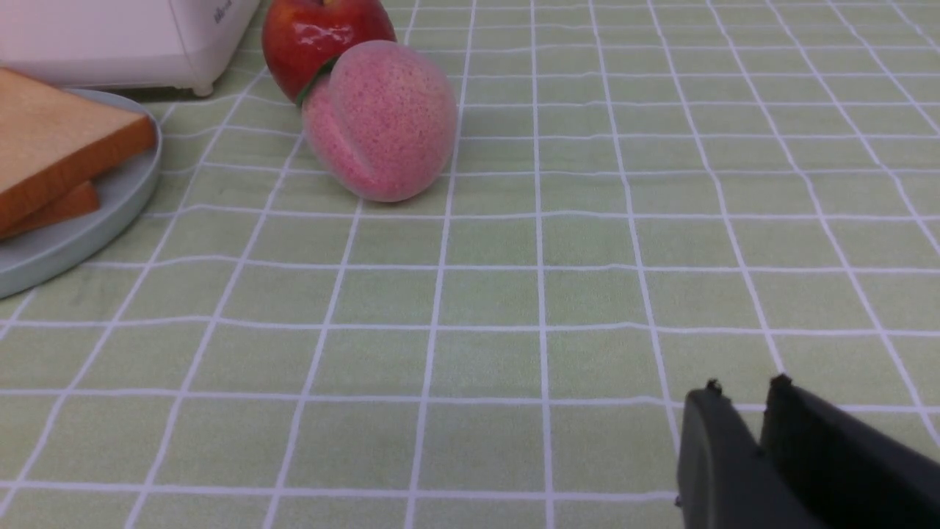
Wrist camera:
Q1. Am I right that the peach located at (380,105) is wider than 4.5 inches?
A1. No

